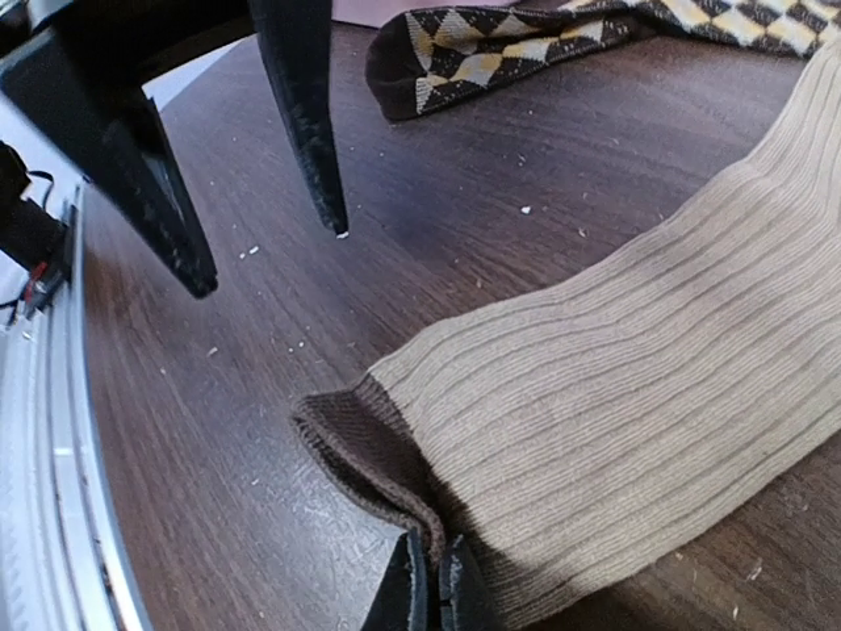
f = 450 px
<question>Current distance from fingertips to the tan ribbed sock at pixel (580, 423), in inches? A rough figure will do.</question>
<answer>Around 2 inches, I'd say.</answer>
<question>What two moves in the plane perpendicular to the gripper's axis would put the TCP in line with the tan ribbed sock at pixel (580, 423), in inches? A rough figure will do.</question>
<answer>The sideways and vertical offset from the gripper's axis to the tan ribbed sock at pixel (580, 423) is 1 inch right and 1 inch up.</answer>
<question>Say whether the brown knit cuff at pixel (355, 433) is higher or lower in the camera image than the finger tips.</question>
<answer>The brown knit cuff at pixel (355, 433) is higher in the camera image.</answer>
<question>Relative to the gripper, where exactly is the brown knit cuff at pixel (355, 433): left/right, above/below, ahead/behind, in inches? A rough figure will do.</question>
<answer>Roughly 1 inch to the left, 1 inch up and 1 inch forward.</answer>
